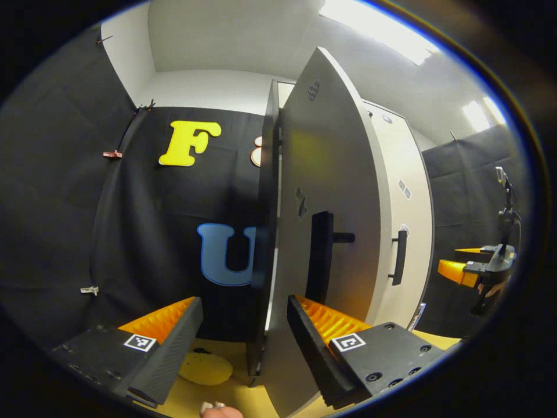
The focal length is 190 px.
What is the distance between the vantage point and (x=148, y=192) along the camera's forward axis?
27.20 inches

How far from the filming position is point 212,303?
2.416 ft

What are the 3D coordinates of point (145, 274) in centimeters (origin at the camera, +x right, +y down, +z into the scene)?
(-57.2, 33.7, 61.7)

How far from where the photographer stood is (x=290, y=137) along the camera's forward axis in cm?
36.5

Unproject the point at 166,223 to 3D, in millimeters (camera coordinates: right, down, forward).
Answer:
(-486, 74, 705)

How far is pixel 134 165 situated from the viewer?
676mm

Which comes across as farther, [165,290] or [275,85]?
[165,290]

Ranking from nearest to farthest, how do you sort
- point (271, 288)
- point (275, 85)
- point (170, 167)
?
1. point (271, 288)
2. point (275, 85)
3. point (170, 167)

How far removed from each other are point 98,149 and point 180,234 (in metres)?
0.596

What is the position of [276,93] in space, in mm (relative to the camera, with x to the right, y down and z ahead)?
(12, -380, 443)

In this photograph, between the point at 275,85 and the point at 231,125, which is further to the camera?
the point at 231,125

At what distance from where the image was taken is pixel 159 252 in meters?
0.669

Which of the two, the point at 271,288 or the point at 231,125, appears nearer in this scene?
the point at 271,288

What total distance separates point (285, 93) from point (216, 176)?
1.804ft

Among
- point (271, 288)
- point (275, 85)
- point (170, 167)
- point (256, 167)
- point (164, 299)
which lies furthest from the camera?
point (256, 167)

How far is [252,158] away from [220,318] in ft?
3.124

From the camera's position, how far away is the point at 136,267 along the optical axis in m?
0.603

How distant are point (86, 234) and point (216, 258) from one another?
60.8 cm

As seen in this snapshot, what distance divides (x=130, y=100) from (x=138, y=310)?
4.109 feet

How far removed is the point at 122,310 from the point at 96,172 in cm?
74.3

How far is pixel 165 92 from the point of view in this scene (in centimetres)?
86.4

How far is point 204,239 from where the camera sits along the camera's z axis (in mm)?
767

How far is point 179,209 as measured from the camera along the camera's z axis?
0.741 metres
